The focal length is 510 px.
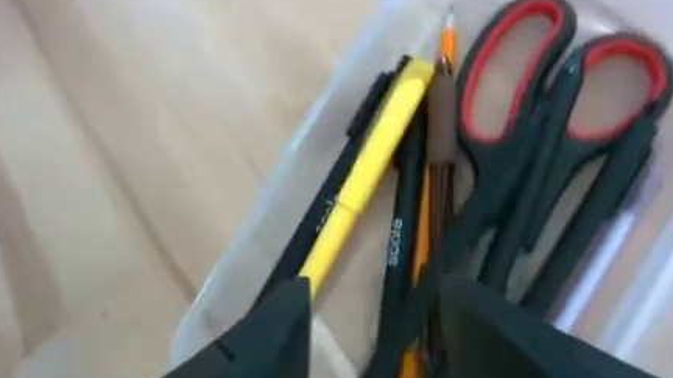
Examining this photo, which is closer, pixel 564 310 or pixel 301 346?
pixel 301 346

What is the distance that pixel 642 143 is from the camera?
0.584ft

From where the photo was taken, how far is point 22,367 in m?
0.242

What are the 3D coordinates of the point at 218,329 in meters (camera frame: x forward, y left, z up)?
(0.218, 0.051, -0.061)

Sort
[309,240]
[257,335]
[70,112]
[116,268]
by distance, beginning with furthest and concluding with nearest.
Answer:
[70,112] > [116,268] > [309,240] > [257,335]

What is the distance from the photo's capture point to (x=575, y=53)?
0.192 m

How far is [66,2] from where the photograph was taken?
11.67 inches

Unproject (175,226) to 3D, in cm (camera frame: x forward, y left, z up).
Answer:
(23.7, 7.5, -1.8)

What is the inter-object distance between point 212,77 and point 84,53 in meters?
0.084

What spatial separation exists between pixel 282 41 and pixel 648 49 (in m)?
0.153

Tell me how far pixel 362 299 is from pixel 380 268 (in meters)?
0.015

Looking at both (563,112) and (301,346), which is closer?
(301,346)

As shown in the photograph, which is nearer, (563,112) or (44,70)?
(563,112)

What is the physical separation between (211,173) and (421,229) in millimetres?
104

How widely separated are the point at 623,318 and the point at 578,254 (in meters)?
0.028

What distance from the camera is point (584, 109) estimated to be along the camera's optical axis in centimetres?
19.8

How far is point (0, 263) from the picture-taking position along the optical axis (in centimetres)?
26.2

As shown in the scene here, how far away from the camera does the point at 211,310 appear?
221mm

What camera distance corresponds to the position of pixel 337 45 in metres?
0.238

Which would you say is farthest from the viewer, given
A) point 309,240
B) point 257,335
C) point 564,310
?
point 309,240

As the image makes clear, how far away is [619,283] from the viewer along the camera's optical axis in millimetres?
179

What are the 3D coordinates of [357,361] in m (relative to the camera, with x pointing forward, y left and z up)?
(0.197, -0.008, -0.068)

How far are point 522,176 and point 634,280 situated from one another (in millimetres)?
54
